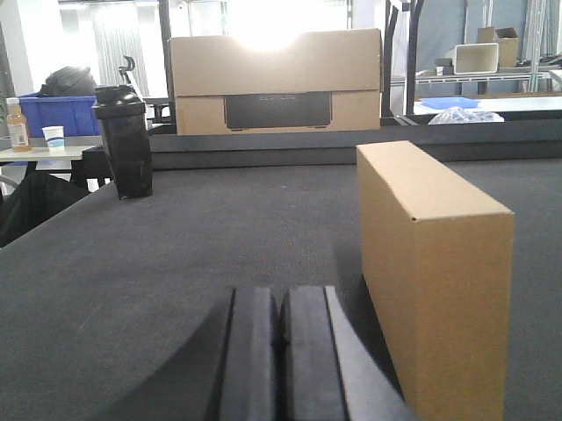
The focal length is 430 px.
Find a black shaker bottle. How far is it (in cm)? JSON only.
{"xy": [124, 141], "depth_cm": 76.6}
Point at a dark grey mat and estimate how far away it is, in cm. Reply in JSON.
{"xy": [133, 281], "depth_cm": 49.5}
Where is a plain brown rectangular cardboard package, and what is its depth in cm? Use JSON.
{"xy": [435, 281], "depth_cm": 24.2}
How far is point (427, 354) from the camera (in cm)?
25.4
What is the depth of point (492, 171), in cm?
88.5
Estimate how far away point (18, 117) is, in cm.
149.4
